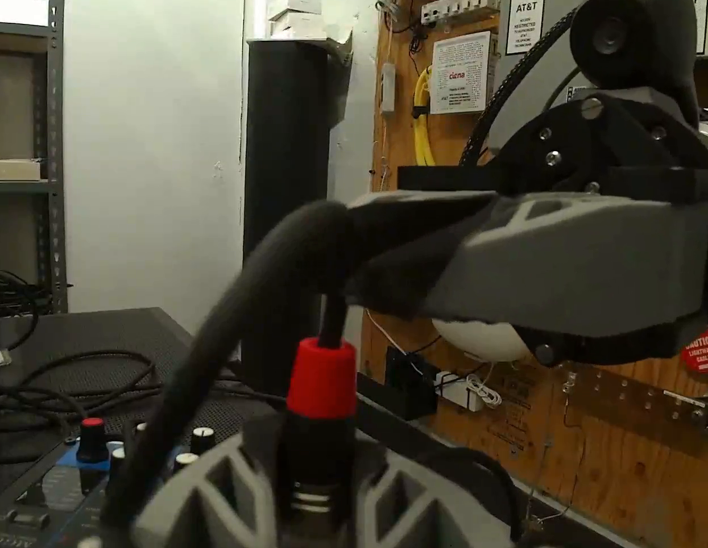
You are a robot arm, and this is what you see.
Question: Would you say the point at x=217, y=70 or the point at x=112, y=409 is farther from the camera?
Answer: point at x=217, y=70

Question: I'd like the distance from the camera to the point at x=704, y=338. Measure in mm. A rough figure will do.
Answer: 913

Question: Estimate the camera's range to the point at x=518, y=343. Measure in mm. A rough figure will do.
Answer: 1120

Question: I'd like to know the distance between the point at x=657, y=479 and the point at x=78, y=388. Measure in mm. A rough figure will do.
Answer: 1032

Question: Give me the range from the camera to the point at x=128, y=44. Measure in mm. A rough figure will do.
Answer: 1647

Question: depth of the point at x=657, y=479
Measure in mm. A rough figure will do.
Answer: 998

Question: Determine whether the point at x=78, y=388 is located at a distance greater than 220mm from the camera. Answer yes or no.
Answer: Yes

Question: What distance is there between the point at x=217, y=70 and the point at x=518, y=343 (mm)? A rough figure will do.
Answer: 1350

